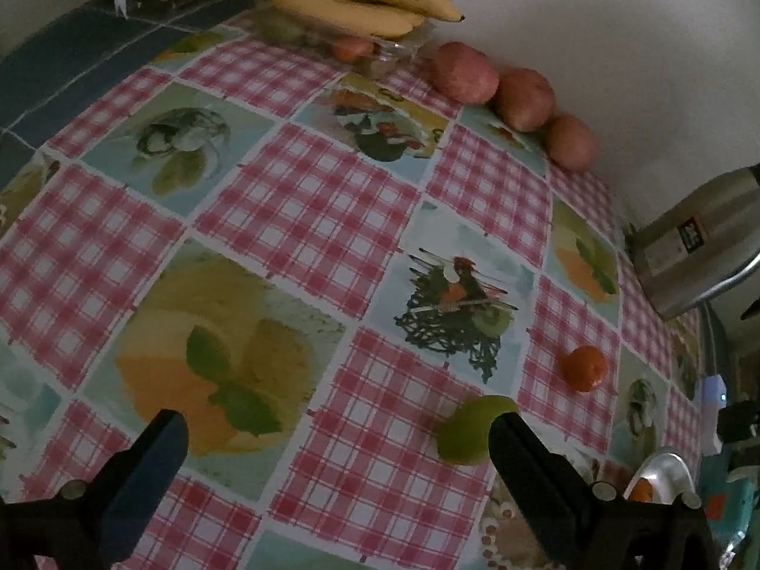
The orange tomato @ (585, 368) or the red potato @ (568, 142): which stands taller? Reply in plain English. It's the red potato.
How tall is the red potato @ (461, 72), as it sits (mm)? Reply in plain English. It stands 57 mm high.
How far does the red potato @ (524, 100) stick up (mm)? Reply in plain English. It stands 64 mm high.
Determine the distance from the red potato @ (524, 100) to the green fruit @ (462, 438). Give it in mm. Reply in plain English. That's roughly 363 mm.
